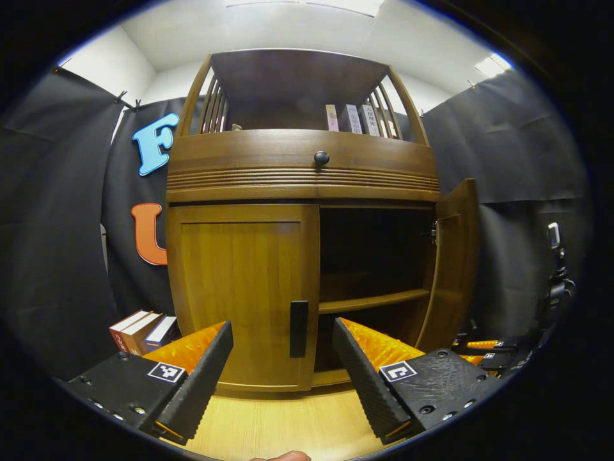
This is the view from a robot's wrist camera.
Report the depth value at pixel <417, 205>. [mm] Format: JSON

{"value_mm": 388}

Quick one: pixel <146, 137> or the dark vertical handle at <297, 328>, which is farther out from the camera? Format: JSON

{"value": "pixel <146, 137>"}

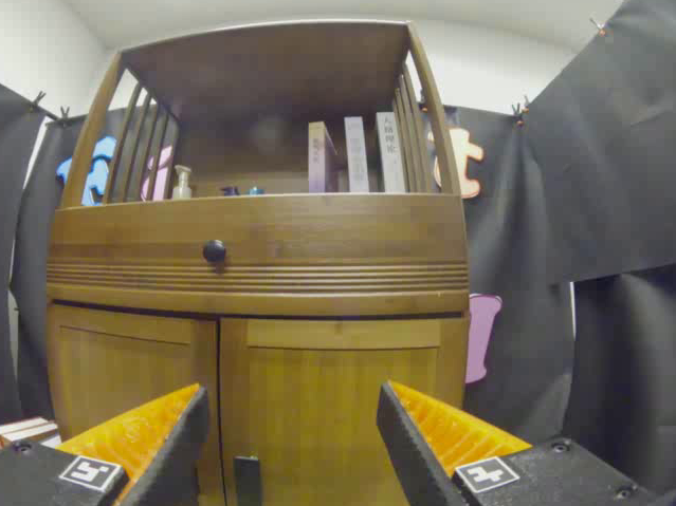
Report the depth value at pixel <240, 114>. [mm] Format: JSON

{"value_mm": 757}

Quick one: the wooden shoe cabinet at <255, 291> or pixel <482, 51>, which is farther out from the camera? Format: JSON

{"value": "pixel <482, 51>"}

